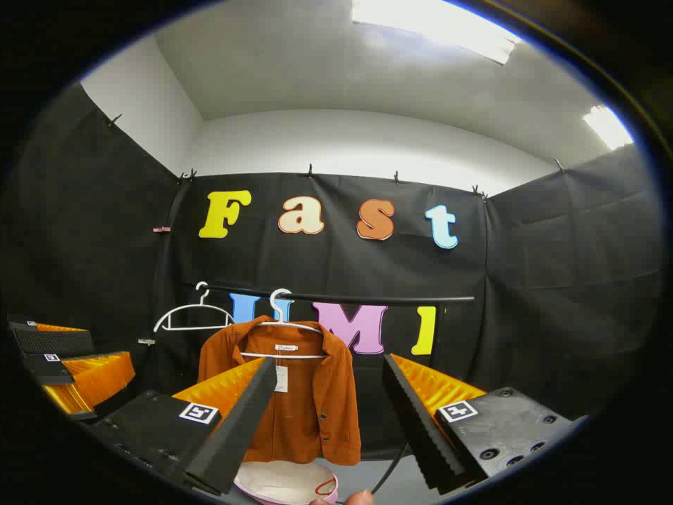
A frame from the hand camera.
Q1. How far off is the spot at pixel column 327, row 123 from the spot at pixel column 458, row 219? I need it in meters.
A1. 1.534 m

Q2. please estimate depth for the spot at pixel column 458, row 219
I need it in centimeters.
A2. 118.7 cm

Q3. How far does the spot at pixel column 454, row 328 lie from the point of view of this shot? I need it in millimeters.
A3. 998 mm

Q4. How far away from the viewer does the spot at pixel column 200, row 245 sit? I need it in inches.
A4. 41.1 in

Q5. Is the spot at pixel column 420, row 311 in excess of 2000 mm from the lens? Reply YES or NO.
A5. NO

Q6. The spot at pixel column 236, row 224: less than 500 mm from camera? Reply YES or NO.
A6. NO

